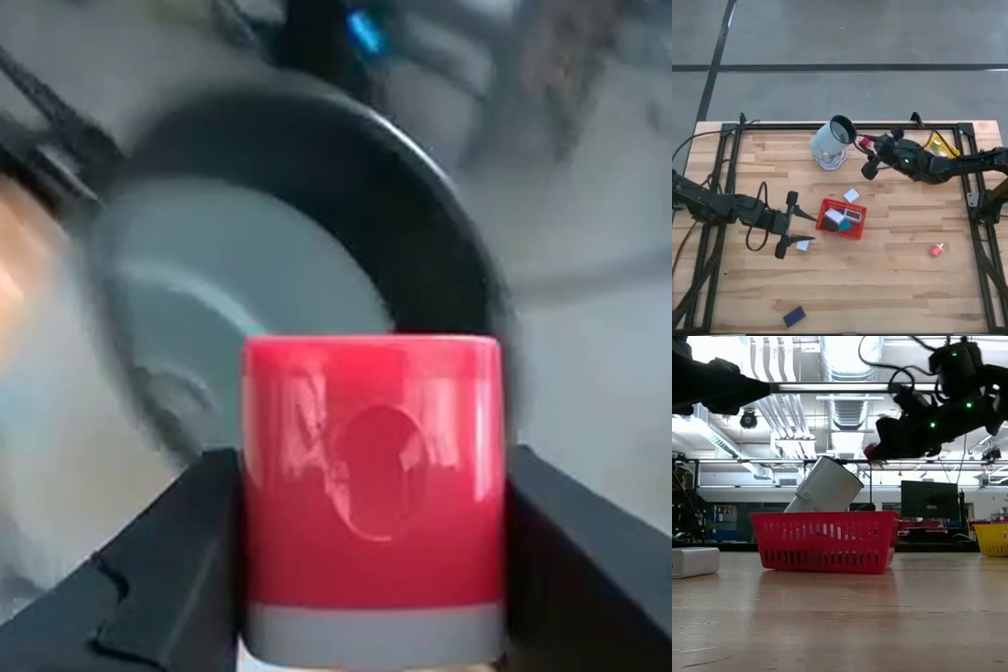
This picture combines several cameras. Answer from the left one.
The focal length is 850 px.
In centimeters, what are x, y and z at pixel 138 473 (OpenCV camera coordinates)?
(-4.0, 2.8, 17.1)

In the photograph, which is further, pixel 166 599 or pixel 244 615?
pixel 244 615

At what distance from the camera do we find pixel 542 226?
3089 mm

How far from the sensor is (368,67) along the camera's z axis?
3279 mm

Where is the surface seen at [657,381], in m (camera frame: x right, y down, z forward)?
(0.876, 0.126, 2.364)

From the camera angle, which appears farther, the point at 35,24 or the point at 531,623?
the point at 35,24

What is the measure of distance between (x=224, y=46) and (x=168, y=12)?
1.479 feet

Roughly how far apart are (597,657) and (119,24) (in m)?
3.819

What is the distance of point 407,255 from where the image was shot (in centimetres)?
22.8

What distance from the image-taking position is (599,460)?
200.7 centimetres

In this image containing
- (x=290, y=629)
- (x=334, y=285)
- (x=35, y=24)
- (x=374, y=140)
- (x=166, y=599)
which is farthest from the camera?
(x=35, y=24)

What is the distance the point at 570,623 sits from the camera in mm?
78

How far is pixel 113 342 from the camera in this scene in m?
0.147

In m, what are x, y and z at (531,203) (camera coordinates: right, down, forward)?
(0.727, -0.495, 3.234)

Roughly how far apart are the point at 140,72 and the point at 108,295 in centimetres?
319.5

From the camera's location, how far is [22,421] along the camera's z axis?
0.641 feet

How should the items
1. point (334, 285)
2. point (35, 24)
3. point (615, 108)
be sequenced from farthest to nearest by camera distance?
point (615, 108)
point (35, 24)
point (334, 285)

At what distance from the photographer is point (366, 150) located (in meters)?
0.215

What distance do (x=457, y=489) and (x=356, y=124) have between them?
0.139 m

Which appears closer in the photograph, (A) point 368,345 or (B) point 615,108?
(A) point 368,345

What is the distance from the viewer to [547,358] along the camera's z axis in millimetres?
2346

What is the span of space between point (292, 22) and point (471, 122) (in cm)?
82.9
